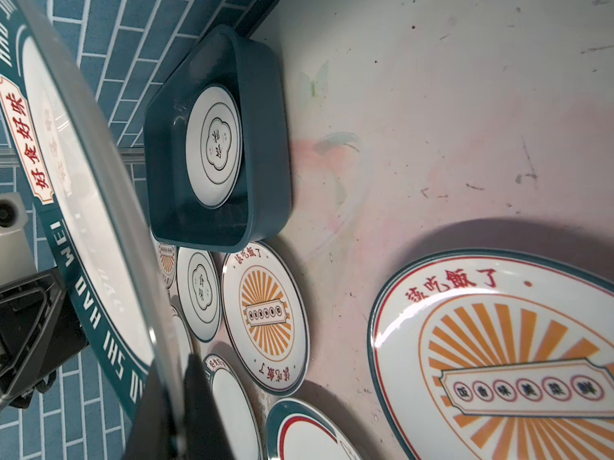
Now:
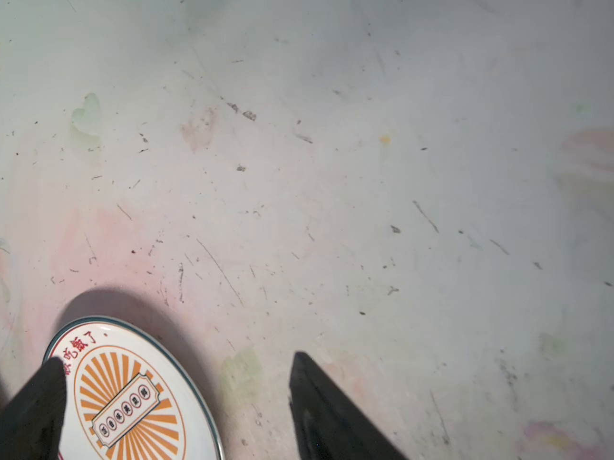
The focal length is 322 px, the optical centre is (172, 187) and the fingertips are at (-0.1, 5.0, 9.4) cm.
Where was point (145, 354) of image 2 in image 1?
out of view
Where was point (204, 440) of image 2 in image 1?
out of view
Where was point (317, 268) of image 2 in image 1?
out of view
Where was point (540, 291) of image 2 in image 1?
out of view
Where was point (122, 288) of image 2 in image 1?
[590, 230]
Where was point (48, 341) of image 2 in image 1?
[400, 260]
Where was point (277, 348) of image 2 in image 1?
out of view
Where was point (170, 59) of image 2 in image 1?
out of view
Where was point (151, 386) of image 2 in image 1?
out of view
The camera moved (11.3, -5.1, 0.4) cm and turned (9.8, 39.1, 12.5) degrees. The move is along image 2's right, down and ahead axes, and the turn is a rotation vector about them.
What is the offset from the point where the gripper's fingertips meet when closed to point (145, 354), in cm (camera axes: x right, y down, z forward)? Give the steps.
Match in image 1: out of view, so can't triangulate
Estimated depth ≈ 25.4 cm
Right of the camera ≈ -2.1 cm
Down from the camera ≈ 12.3 cm
Offset = (right, down, depth) − fingertips = (-2.1, 12.3, 25.4) − (-0.1, 5.0, 9.4) = (-2.0, 7.3, 16.0) cm
Between the fingers? no
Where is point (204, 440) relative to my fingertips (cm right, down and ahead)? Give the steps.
Match in image 1: out of view, so can't triangulate
Estimated depth ≈ 24.0 cm
Right of the camera ≈ 2.3 cm
Down from the camera ≈ 17.6 cm
Offset = (right, down, depth) − fingertips = (2.3, 17.6, 24.0) − (-0.1, 5.0, 9.4) = (2.4, 12.6, 14.6) cm
Between the fingers? no
